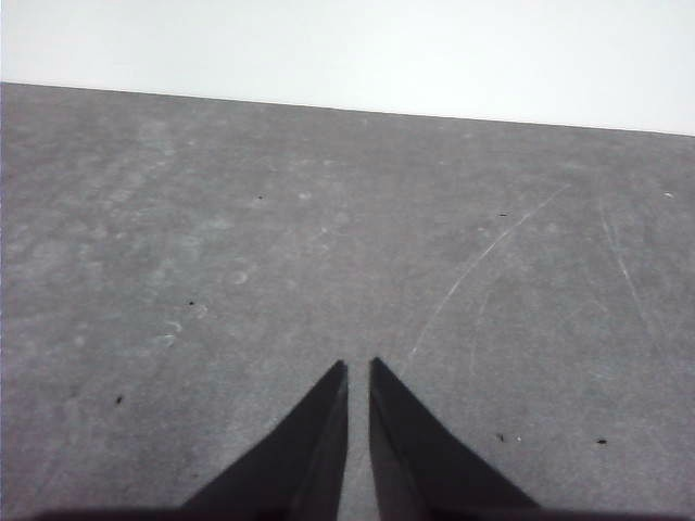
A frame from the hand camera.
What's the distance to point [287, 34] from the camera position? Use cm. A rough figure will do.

Approximately 64cm.

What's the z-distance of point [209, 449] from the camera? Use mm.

I'd estimate 234mm.

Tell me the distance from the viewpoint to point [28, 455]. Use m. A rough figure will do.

Estimated at 0.22m.

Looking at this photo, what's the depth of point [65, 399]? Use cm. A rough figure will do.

It's about 25cm away.

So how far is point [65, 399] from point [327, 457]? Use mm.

Around 219mm, point to point.

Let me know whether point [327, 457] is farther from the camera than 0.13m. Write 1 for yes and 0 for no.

0

